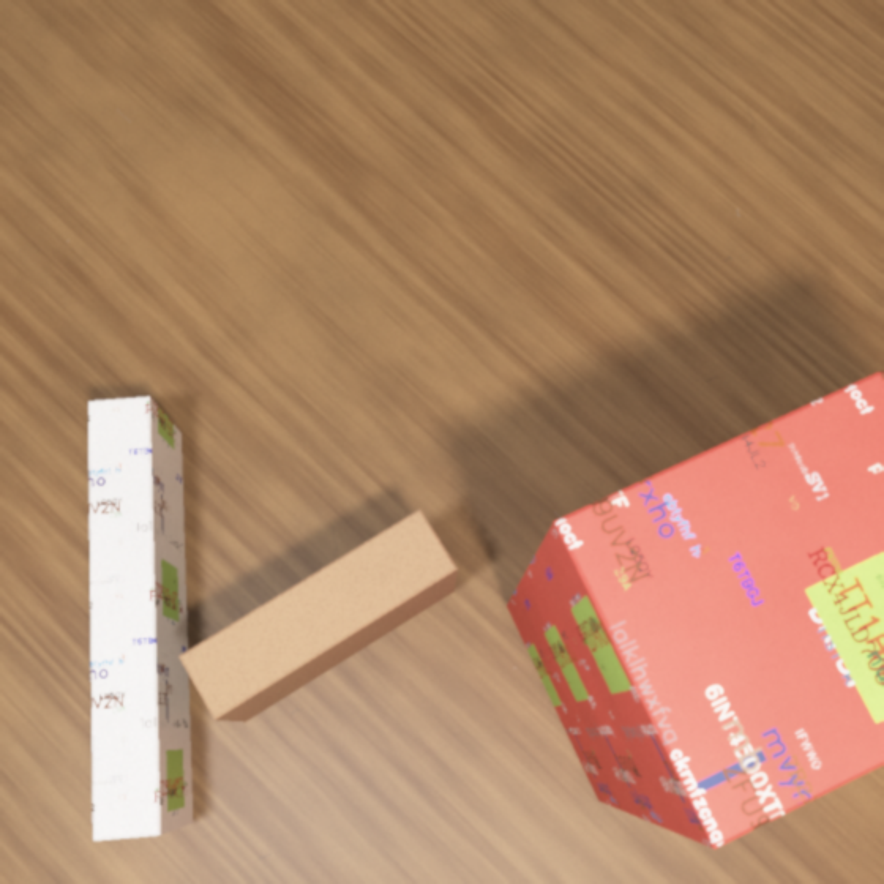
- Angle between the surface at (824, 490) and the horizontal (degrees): 0
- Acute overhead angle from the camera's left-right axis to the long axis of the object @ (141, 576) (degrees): 85
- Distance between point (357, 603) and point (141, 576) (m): 0.075
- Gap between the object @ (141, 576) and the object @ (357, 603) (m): 0.010
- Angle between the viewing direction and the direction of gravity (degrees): 14
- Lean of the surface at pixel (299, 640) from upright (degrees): 90
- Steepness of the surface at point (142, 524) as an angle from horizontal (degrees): 2
